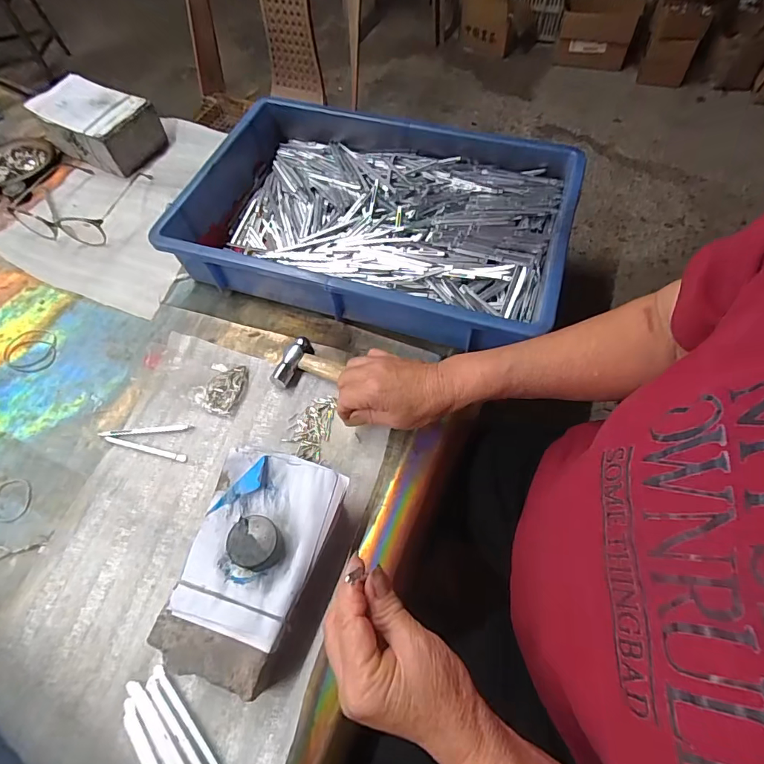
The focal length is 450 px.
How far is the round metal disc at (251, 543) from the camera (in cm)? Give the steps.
Edges: (225, 544), (284, 544)
Actual span ≈ 4.5 cm
Span in pixels = 284 − 225 = 59 px
Distance from the camera = focal length × actual span ÷ span in pixels = 450 × 4.5 ÷ 59 = 34.3 cm
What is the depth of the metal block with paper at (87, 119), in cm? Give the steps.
Edges: (32, 97), (162, 150)
Actual span ≈ 20.9 cm
Span in pixels = √((162 − 32)² + (150 − 97)²) = 140 px
Distance from the camera = focal length × actual span ÷ span in pixels = 450 × 20.9 ÷ 140 = 67.2 cm
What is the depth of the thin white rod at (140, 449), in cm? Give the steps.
Edges: (104, 439), (187, 459)
Actual span ≈ 8.5 cm
Span in pixels = √((187 − 104)² + (459 − 439)²) = 85 px
Distance from the camera = focal length × actual span ÷ span in pixels = 450 × 8.5 ÷ 85 = 45.0 cm
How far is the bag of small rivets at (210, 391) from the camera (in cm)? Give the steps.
Edges: (166, 367), (247, 388)
Actual span ≈ 8.7 cm
Span in pixels = √((247 − 166)² + (388 − 367)²) = 84 px
Distance from the camera = focal length × actual span ÷ span in pixels = 450 × 8.7 ÷ 84 = 46.6 cm
